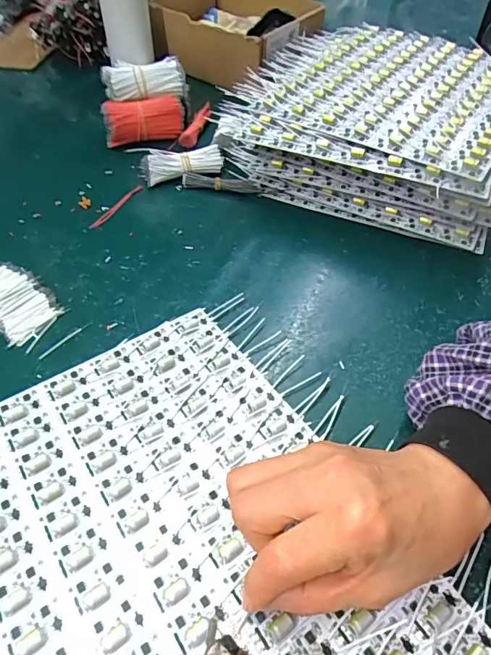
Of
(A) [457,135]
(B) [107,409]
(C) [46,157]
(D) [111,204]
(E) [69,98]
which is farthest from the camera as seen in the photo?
(E) [69,98]

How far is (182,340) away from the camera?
0.358 metres

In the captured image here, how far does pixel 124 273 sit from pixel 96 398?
0.448ft

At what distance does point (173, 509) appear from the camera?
0.886ft

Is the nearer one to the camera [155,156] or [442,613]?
[442,613]

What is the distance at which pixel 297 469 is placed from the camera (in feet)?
0.707

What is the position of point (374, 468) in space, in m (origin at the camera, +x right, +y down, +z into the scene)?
(0.061, 0.067, 0.213)

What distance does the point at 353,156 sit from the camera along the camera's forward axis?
0.423m

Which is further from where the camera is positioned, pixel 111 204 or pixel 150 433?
pixel 111 204

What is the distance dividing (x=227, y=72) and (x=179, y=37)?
3.50 inches

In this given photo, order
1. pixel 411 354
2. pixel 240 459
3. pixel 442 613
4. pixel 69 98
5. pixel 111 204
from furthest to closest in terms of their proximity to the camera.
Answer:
pixel 69 98
pixel 111 204
pixel 411 354
pixel 240 459
pixel 442 613

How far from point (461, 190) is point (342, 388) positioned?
212 mm

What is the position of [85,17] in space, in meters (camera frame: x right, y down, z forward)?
(-0.242, -0.470, 0.680)

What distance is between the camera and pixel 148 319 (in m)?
0.376

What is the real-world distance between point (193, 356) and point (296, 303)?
10.3 cm

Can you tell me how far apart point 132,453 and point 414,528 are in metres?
0.176

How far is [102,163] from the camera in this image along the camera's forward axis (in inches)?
21.20

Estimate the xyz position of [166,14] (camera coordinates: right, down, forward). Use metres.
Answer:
(-0.119, -0.469, 0.673)

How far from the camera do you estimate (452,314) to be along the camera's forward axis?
383 millimetres

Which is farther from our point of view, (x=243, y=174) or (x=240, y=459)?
(x=243, y=174)

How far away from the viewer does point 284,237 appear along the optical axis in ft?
1.485

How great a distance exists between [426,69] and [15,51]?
72.9cm

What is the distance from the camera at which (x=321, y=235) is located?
0.455 m
